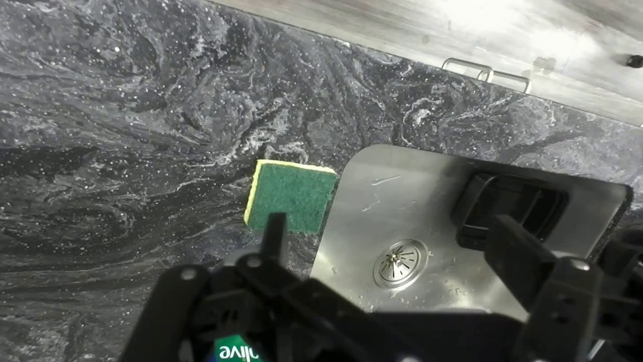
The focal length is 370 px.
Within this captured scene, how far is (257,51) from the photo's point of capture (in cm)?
30.9

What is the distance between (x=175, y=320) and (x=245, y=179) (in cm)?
27.7

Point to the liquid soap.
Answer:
(234, 349)

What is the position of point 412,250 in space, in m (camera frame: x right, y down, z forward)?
(0.176, 0.131, 0.712)

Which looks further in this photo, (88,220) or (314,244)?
(314,244)

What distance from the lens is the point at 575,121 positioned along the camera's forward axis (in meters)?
0.478

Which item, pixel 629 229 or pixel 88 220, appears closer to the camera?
pixel 88 220

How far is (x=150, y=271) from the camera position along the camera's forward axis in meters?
0.373

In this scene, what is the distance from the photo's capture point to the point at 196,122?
1.050ft

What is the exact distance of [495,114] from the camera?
427 millimetres

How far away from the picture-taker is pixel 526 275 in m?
0.131

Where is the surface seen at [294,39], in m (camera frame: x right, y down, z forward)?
(-0.023, -0.122, 0.314)

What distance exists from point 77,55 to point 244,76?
4.77 inches

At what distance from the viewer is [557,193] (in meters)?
0.701

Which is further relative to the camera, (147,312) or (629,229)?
(629,229)

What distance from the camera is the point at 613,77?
179.3cm

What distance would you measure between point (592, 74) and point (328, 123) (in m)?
1.927

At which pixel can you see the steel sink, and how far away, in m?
(361, 200), 0.612 m

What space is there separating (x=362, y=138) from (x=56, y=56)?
0.870 feet
